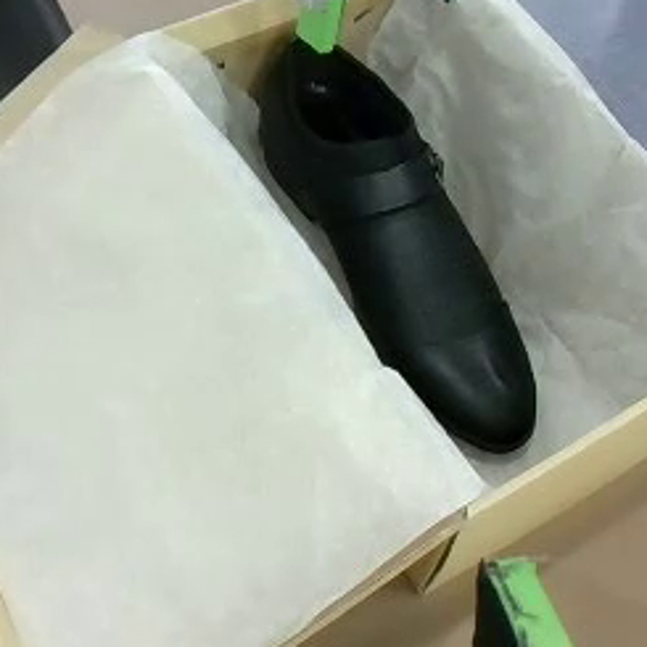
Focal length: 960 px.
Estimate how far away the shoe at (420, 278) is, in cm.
50.4
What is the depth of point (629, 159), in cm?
44.6
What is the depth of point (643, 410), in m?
0.379
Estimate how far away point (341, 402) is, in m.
0.373
